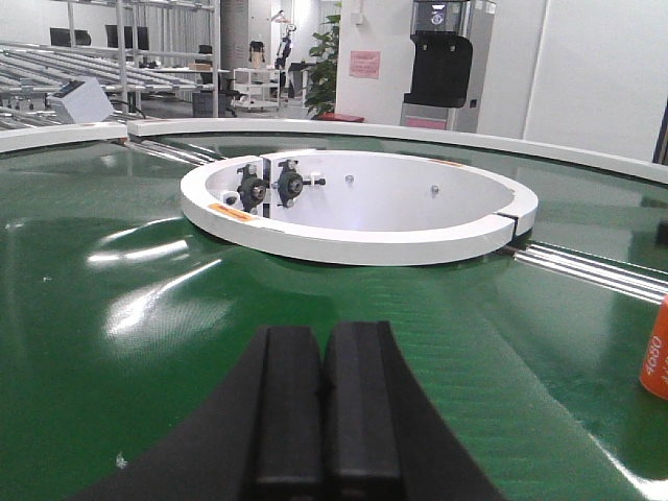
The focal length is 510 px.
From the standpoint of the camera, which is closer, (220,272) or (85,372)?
(85,372)

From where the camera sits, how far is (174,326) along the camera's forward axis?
47.0 centimetres

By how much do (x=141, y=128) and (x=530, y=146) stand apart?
3.515 ft

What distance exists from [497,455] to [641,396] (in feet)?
0.515

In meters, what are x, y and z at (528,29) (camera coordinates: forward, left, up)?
(3.222, -1.254, 1.227)

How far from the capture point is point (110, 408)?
35.9cm

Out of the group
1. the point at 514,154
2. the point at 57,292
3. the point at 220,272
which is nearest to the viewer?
the point at 57,292

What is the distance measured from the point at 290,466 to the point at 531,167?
1355 mm

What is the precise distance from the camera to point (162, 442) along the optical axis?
0.085m

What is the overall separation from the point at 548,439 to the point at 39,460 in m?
0.330

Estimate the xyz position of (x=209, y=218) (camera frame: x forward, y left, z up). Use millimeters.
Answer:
(679, 154, 12)

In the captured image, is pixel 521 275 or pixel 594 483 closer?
pixel 594 483

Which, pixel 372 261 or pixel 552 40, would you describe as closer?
pixel 372 261

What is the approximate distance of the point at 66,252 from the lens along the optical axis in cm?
61.4

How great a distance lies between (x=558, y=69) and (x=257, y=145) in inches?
100.67

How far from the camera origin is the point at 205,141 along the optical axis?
138.2 cm

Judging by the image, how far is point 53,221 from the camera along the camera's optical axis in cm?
71.4

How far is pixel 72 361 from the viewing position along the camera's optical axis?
40.8cm

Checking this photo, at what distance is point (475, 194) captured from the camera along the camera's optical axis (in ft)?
3.340

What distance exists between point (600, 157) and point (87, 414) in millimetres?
1354

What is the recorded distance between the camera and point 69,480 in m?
0.298

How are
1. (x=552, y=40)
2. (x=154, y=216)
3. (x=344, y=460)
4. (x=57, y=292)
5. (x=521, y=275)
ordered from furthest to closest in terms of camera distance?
(x=552, y=40), (x=154, y=216), (x=521, y=275), (x=57, y=292), (x=344, y=460)

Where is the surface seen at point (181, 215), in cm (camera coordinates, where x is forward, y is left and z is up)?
(77.5, 21.8, 1.8)
